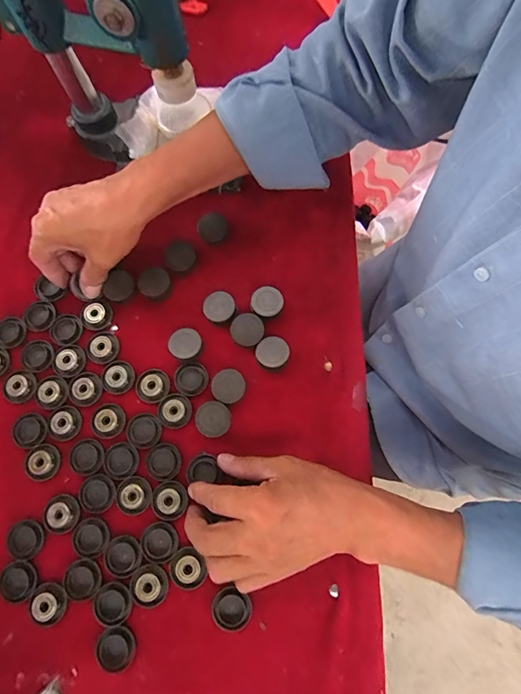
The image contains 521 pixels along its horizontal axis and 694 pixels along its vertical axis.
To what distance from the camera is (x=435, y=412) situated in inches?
16.44

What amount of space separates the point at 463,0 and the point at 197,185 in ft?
0.74

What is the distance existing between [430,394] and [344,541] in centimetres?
19.9

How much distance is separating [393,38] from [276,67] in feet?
0.31

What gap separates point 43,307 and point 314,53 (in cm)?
35.1

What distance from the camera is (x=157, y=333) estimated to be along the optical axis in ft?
1.29

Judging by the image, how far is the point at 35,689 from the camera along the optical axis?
32.0 cm

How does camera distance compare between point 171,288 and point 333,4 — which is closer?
point 171,288

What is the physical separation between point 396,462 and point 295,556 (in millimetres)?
208

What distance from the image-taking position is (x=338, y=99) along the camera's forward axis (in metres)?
0.33

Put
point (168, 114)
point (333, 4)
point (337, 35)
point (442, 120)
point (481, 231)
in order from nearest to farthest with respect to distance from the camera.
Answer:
point (481, 231), point (337, 35), point (442, 120), point (168, 114), point (333, 4)

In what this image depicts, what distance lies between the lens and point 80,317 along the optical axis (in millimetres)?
394

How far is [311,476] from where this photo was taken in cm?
30.1

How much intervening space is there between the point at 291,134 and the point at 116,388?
0.29 metres

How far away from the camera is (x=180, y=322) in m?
0.39

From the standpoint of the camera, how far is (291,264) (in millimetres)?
409

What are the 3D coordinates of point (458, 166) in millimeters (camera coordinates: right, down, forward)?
(157, -143, 302)

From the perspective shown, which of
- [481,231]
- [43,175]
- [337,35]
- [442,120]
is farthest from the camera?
[43,175]

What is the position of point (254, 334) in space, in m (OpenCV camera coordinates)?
(-0.006, -0.012, 0.375)

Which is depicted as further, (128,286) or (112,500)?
(128,286)

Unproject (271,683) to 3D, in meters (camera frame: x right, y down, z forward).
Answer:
(0.009, 0.279, 0.315)

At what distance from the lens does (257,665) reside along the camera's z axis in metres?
0.32
